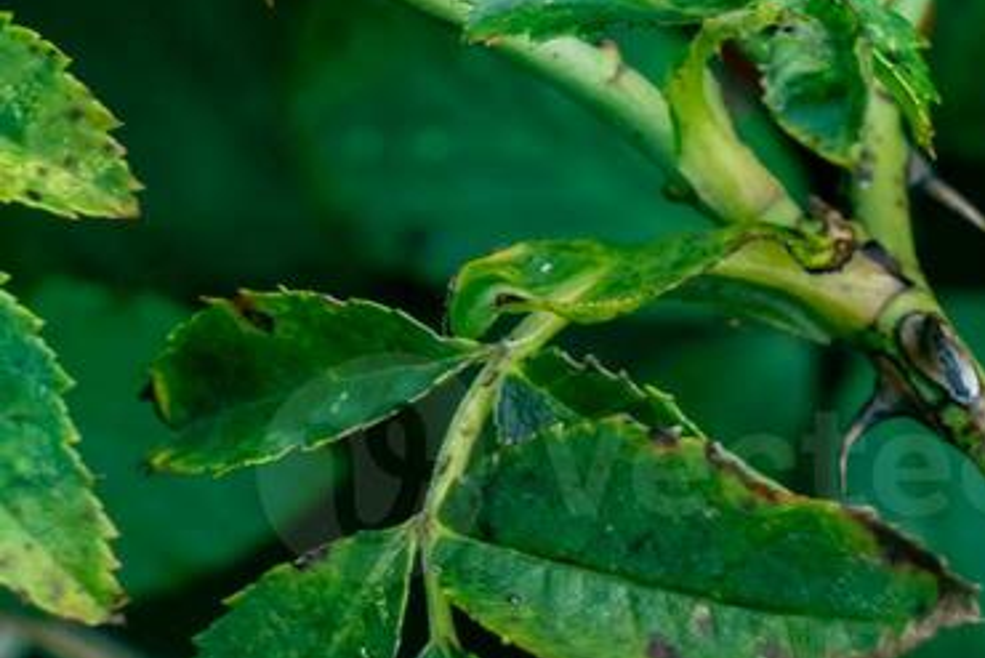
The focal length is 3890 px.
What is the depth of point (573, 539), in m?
0.14
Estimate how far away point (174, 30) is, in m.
0.25
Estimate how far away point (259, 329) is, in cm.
14.7
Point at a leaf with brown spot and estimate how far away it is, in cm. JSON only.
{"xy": [680, 568], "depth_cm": 14.1}
